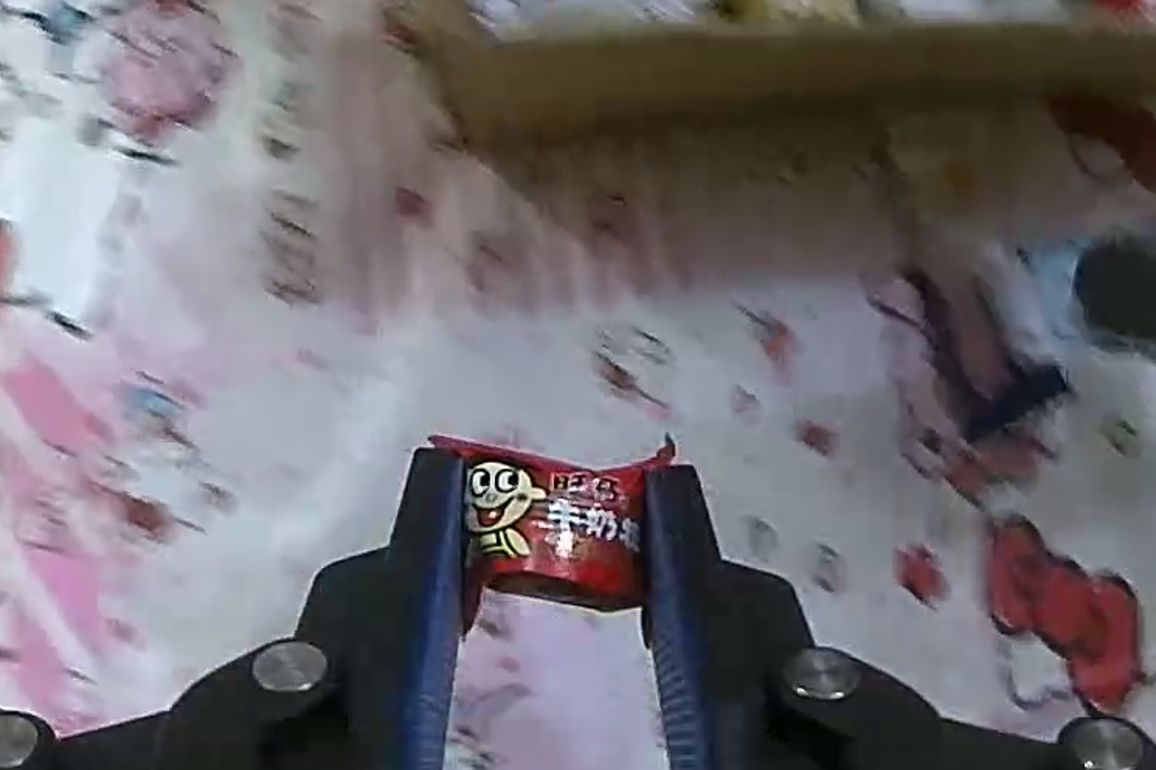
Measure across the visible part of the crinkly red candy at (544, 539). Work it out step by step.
Actual span ≈ 1.8 cm
Endpoints: (541, 599), (550, 458)
Span in the image = √((550 − 541)² + (599 − 458)²) = 141 px
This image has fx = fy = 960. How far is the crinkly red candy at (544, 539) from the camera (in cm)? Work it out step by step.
Distance = focal length × actual span ÷ span in the image = 960 × 1.8 ÷ 141 = 12.3 cm
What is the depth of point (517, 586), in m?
0.115
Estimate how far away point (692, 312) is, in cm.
23.0
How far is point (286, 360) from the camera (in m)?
0.220
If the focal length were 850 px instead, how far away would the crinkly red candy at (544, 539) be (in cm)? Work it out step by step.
Distance = focal length × actual span ÷ span in the image = 850 × 1.8 ÷ 141 = 10.9 cm
